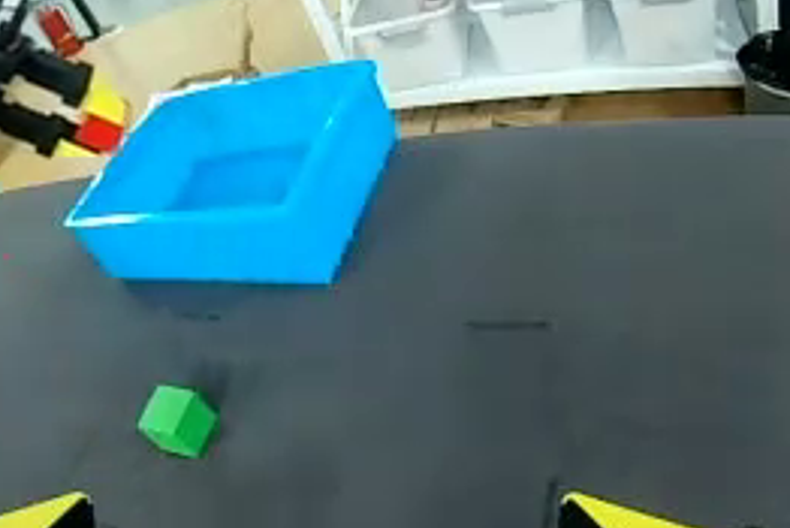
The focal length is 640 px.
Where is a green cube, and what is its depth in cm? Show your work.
Location: (173, 420)
Opposite edges: (144, 402), (212, 436)
Size in the image = √((212 − 144)² + (436 − 402)²) = 76 px
Real size ≈ 4.5 cm
Depth = focal length × real size ÷ size in the image = 640 × 4.5 ÷ 76 = 37.9 cm
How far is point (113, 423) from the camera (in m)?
0.408
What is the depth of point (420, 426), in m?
0.321
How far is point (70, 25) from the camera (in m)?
3.691
